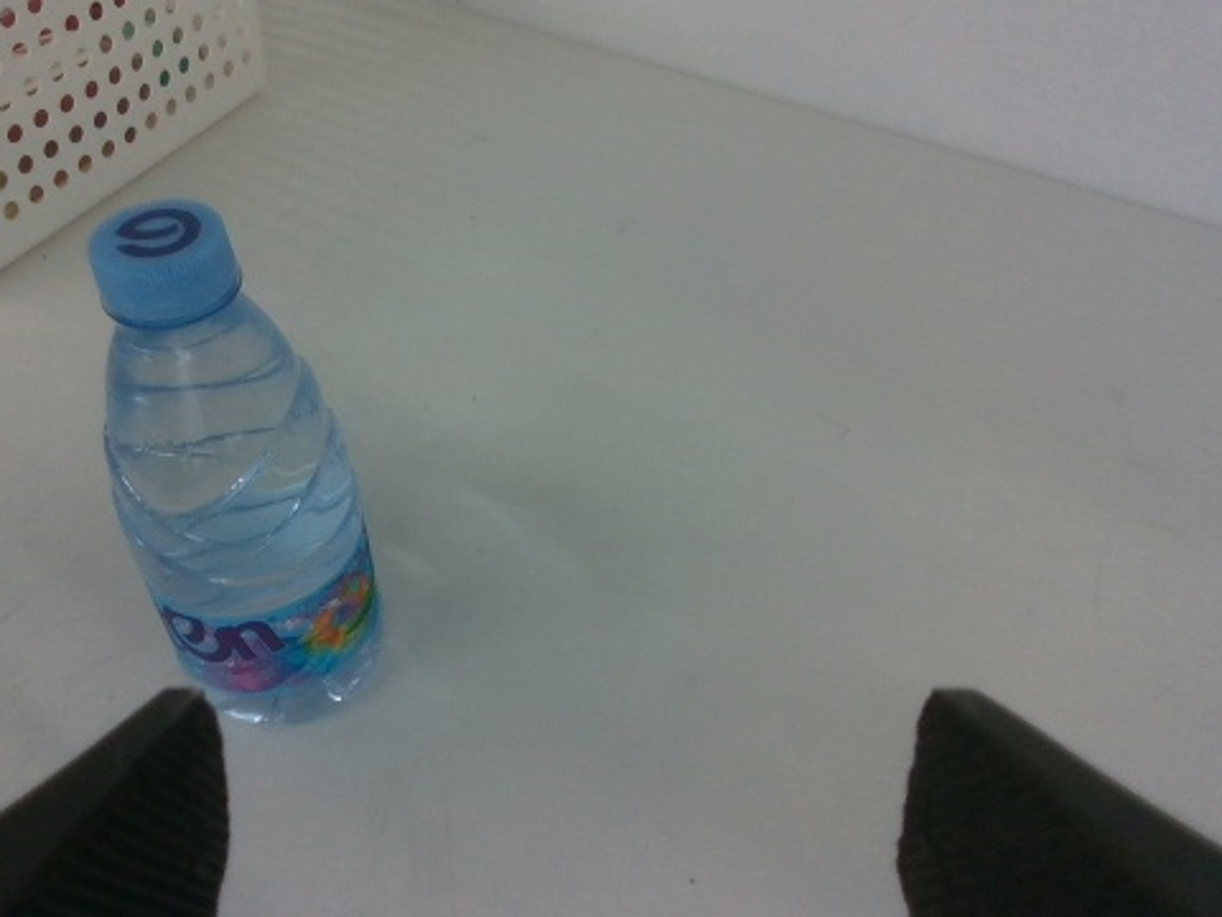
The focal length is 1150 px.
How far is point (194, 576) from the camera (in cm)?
30.5
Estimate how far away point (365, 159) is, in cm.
61.0
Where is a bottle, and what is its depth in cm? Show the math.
Pixel: (232, 475)
Edges: (112, 497), (338, 426)
Size in pixels = √((338 - 112)² + (497 - 426)²) = 237 px
Physical size ≈ 6.1 cm
Distance = focal length · physical size / size in pixels = 1150 · 6.1 / 237 = 29.6 cm
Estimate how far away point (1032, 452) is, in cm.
42.5
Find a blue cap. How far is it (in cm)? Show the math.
Pixel: (164, 266)
Edges: (97, 285), (230, 243)
Size in pixels = √((230 - 97)² + (285 - 243)²) = 139 px
Physical size ≈ 3.1 cm
Distance = focal length · physical size / size in pixels = 1150 · 3.1 / 139 = 25.6 cm
